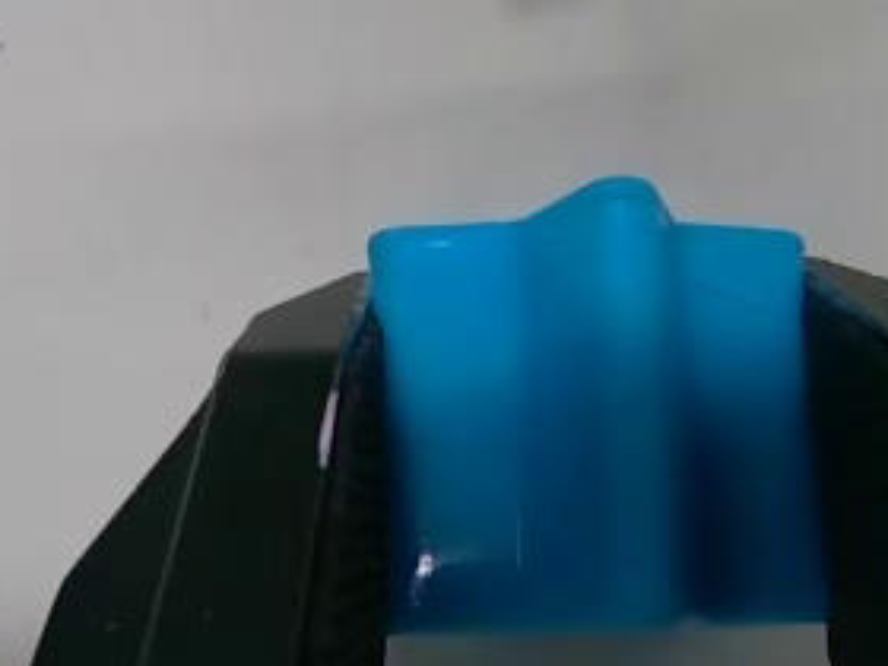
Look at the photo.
Measured across, the blue block comes to 28 mm.
The blue block lies at roughly 83 mm from the camera.
